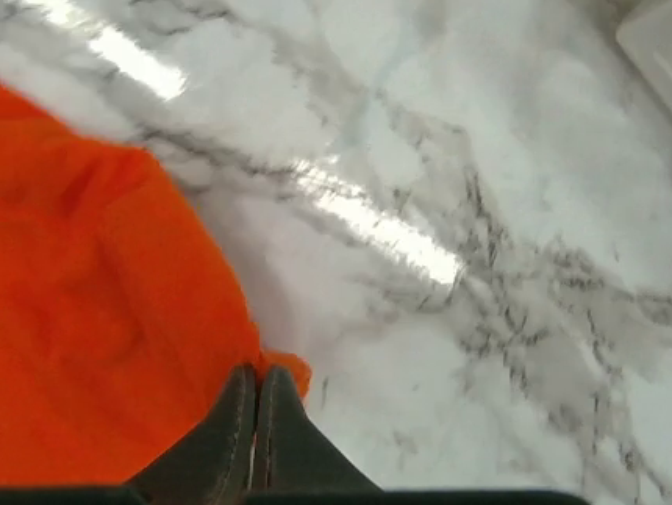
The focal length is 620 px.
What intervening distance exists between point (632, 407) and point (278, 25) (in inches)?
8.49

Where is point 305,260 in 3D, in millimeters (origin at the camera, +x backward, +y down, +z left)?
(-242, 3, 12)

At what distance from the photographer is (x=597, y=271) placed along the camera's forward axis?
26.1 cm

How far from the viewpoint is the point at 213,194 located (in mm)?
234

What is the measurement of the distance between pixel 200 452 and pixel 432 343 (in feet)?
0.573

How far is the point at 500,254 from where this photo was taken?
25.4 cm

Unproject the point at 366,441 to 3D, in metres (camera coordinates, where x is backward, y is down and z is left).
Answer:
(-0.253, 0.079, -0.013)

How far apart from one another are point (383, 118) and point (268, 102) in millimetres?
44

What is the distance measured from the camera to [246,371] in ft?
0.465

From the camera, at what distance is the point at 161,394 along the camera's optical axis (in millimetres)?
223

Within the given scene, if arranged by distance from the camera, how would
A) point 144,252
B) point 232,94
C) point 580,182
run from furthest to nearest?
point 580,182, point 232,94, point 144,252

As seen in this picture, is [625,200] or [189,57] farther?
[625,200]

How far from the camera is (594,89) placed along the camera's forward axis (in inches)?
9.95

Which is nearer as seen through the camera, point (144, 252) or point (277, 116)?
point (144, 252)

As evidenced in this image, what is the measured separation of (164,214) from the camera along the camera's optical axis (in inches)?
8.42

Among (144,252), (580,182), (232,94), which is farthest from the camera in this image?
(580,182)

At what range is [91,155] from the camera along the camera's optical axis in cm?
21.5

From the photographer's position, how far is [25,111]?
0.711 feet

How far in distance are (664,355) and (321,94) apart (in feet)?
0.600

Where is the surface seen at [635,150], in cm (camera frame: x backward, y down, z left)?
(-25.8, -4.0, -11.9)

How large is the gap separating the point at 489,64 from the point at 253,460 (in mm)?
200

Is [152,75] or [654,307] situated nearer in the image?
[152,75]

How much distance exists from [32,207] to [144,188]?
4.3cm
